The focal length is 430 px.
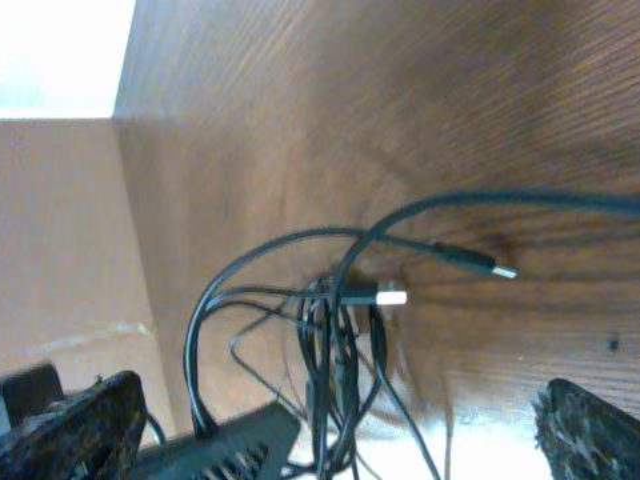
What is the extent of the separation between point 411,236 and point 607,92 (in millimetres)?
95

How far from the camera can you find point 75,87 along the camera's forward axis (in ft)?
2.409

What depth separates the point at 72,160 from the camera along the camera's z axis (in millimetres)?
815

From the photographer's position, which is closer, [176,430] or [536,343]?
[536,343]

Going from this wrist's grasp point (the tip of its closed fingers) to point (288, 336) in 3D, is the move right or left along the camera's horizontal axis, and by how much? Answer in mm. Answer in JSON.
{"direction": "left", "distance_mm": 28}

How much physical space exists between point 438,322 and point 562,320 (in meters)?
0.057

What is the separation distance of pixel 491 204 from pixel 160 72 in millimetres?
493

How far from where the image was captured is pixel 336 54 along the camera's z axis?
0.220 m

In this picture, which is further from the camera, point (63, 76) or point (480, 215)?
point (63, 76)

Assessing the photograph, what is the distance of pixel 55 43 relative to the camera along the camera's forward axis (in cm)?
62.6

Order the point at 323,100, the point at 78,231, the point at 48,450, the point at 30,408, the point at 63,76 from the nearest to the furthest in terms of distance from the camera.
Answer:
1. the point at 48,450
2. the point at 30,408
3. the point at 323,100
4. the point at 63,76
5. the point at 78,231

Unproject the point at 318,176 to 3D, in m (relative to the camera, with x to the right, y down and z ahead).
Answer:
(-0.001, -0.037, 0.253)

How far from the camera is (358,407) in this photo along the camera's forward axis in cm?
23.3

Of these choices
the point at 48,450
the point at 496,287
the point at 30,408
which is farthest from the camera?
the point at 30,408

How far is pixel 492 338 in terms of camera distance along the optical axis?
16.0 cm

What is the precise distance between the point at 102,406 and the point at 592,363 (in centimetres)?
13.3

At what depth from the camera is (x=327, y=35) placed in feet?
0.738

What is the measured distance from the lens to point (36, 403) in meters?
0.185

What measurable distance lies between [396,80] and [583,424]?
15.1 centimetres

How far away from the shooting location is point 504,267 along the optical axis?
0.495 ft

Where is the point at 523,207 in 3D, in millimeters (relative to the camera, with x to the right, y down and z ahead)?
(68, -11, 141)

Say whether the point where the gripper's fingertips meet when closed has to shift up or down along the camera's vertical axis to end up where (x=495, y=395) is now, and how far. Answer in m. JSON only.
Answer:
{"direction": "down", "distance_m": 0.026}

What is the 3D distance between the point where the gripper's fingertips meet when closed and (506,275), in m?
0.086

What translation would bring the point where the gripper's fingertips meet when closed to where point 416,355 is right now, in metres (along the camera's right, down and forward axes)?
(0.040, 0.019, 0.105)

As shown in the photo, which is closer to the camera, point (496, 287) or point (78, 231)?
point (496, 287)

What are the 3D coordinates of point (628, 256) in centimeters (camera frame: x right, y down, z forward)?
(8.6, 0.5, 11.5)

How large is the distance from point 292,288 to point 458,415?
0.149m
